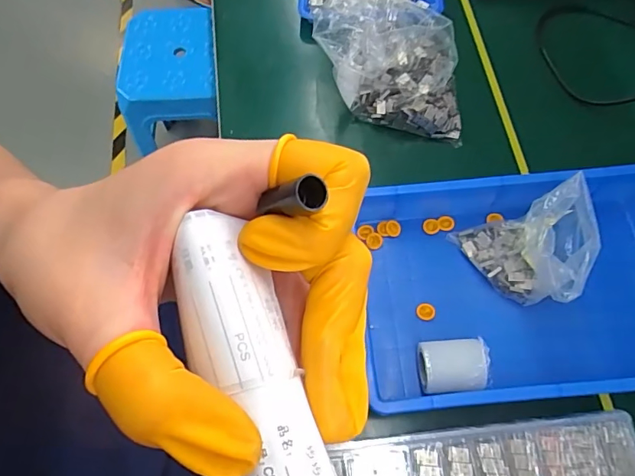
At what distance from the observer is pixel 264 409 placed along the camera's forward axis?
11.6 cm

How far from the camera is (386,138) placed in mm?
665

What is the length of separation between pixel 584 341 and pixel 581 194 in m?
0.164

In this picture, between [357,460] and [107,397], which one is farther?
[357,460]

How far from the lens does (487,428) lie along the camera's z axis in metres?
0.435

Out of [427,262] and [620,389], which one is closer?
[620,389]

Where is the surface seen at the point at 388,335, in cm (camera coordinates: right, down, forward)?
(8.1, 11.1, 54.7)

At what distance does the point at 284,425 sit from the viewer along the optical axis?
0.116 m

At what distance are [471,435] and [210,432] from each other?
0.389 m

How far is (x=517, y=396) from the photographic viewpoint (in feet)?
1.505

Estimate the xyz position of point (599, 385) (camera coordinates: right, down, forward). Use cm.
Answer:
(26.9, 14.1, 45.9)

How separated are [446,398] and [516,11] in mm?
609

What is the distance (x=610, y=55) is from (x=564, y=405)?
52.5 centimetres

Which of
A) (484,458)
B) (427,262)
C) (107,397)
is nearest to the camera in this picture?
(107,397)

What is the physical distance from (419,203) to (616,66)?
0.392 metres

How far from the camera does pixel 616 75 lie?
2.301 ft

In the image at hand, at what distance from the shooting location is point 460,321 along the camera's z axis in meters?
0.541

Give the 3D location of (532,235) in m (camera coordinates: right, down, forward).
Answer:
(0.218, -0.003, 0.487)

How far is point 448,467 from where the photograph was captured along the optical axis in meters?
0.419

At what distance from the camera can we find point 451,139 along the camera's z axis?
0.645 m

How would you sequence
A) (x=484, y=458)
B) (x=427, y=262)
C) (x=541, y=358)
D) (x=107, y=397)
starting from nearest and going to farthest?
(x=107, y=397), (x=484, y=458), (x=541, y=358), (x=427, y=262)

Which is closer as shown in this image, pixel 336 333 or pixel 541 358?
pixel 336 333

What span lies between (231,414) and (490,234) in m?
0.501
